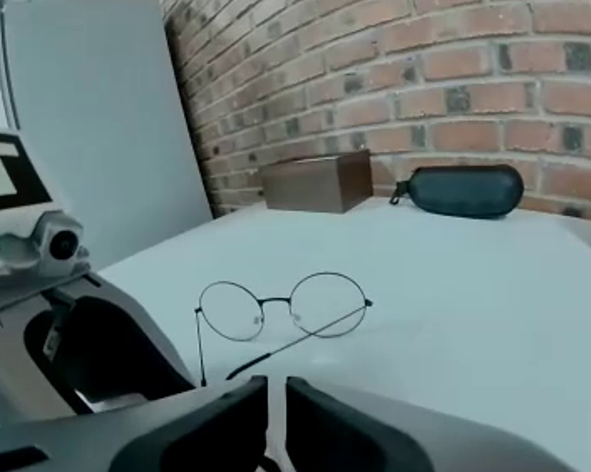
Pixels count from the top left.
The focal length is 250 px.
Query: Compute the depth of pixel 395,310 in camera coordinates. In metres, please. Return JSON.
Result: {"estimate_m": 0.199}
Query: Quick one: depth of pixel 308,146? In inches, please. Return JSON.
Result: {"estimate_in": 22.8}
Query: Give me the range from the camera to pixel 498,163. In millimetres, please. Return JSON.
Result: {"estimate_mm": 342}
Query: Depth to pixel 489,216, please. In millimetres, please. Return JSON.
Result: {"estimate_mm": 311}
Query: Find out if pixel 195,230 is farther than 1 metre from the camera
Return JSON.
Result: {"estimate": false}
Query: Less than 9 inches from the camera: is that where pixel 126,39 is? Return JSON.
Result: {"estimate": false}
